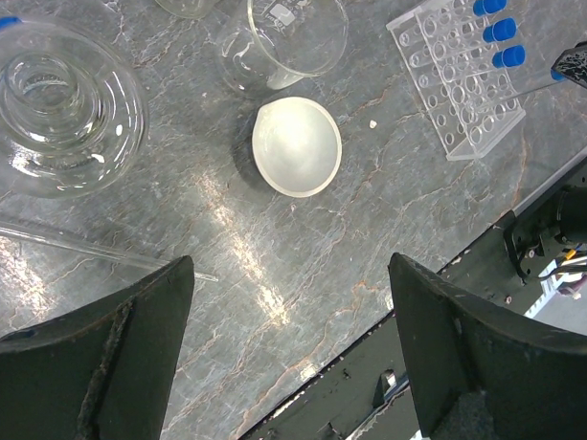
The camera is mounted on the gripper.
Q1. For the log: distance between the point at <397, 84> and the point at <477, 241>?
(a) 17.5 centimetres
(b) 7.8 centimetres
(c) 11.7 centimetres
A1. (a) 17.5 centimetres

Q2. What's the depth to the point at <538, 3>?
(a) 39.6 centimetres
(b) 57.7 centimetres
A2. (a) 39.6 centimetres

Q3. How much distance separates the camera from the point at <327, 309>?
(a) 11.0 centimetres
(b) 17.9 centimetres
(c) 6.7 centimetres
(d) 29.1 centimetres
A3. (d) 29.1 centimetres

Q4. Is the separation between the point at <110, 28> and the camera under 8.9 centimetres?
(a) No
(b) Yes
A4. (a) No

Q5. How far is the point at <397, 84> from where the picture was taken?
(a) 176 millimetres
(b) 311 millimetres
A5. (b) 311 millimetres

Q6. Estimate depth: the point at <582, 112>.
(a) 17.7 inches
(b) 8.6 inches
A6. (a) 17.7 inches

